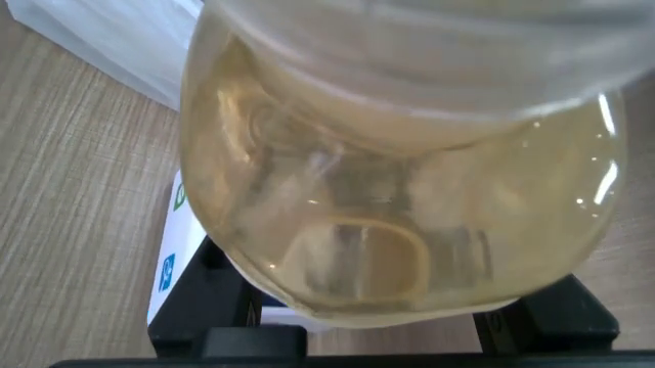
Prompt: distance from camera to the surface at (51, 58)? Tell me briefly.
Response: The surface at (51, 58) is at a depth of 0.208 meters.

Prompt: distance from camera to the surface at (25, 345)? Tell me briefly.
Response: The surface at (25, 345) is at a depth of 0.145 meters.

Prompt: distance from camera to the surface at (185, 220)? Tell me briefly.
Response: The surface at (185, 220) is at a depth of 0.176 meters.

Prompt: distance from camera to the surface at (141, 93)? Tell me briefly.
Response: The surface at (141, 93) is at a depth of 0.232 meters.

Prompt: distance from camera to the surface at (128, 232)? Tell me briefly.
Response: The surface at (128, 232) is at a depth of 0.190 meters.

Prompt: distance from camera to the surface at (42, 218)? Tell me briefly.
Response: The surface at (42, 218) is at a depth of 0.169 meters.

